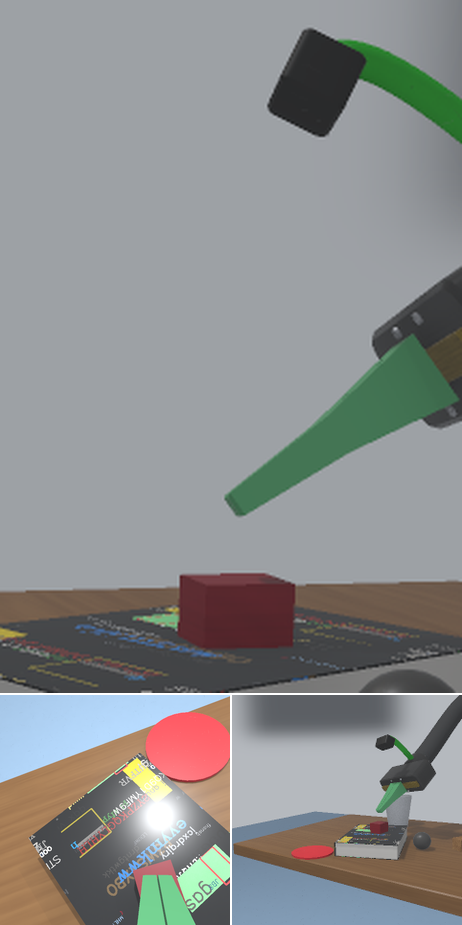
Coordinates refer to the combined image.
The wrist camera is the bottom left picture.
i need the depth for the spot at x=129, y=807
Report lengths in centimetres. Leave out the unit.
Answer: 21.9
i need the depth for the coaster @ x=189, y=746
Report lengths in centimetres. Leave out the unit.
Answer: 26.6
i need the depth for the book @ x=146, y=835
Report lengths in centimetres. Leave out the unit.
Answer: 20.5
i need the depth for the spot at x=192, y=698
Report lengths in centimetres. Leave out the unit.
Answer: 141.4
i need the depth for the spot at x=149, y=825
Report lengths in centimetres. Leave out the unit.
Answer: 20.9
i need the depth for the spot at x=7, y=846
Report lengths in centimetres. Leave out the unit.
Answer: 25.7
